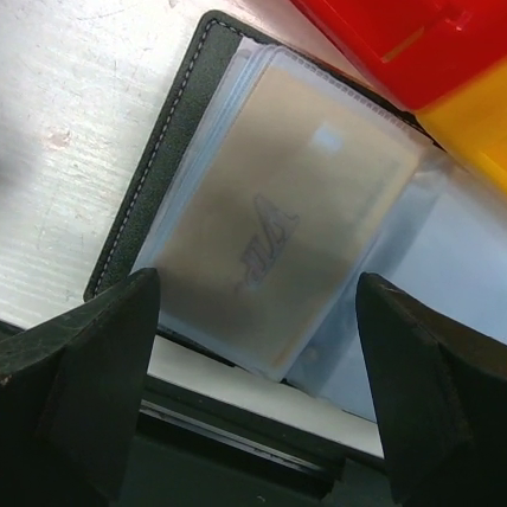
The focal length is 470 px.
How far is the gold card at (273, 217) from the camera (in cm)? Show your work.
Real span ≈ 5.7 cm
Endpoints: (205, 175), (354, 266)
Span in the image = √((354 − 205)² + (266 − 175)²) = 175 px
Depth = focal length × real span ÷ span in the image = 470 × 5.7 ÷ 175 = 15.3 cm
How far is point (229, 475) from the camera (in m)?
0.187
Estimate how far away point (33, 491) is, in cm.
7.3
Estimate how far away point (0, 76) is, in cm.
14.1
